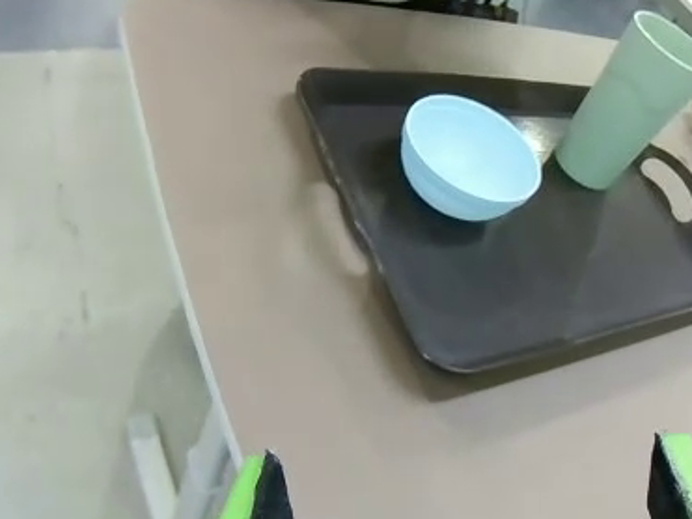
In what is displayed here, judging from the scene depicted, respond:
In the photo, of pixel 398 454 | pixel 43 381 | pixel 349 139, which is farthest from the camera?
pixel 43 381

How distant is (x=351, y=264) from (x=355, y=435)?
132 mm

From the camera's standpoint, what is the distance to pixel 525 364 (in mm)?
487

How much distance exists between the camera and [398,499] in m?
0.38

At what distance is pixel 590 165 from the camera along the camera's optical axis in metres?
0.60

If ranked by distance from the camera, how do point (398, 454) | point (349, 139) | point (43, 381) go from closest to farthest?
1. point (398, 454)
2. point (349, 139)
3. point (43, 381)

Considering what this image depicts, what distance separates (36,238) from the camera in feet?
4.26

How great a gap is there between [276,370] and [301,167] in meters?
0.18

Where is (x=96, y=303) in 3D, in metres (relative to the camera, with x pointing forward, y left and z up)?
(1.269, 0.492, -0.087)

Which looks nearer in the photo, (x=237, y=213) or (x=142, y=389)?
(x=237, y=213)

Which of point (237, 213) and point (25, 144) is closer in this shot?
point (237, 213)

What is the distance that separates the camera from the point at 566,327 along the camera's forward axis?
50.6 centimetres

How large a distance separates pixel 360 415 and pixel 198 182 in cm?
19.7

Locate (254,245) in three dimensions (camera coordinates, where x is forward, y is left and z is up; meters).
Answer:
(0.455, 0.062, 0.009)

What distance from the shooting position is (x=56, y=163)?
1431 millimetres

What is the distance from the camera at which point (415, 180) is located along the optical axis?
510 millimetres

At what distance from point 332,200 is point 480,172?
0.12m

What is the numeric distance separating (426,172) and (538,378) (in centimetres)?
17.5

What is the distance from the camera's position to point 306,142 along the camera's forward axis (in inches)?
21.34

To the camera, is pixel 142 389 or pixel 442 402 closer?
pixel 442 402

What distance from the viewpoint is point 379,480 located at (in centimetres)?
38.2

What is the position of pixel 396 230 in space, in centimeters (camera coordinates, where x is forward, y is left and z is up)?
(50.7, -3.8, 2.2)

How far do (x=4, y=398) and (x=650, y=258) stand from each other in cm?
104.7
